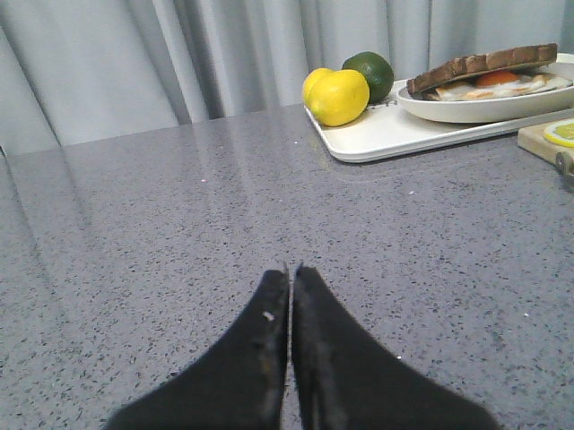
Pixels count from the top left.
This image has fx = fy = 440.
If I'm looking through this camera, how far away is point (472, 116), in inches? Roughly is fine. Reply in plain English.
From the lens, point (472, 116) is about 16 in away.
Between point (102, 314) and point (99, 145), what's closest to the camera? Reply in plain English.
Of point (102, 314) and point (99, 145), the lower depth value goes to point (102, 314).
Would you say point (210, 25) is behind point (27, 331), depth-wise, from the camera's view?
yes
Is point (171, 301) more in the foreground than point (419, 97)?
yes
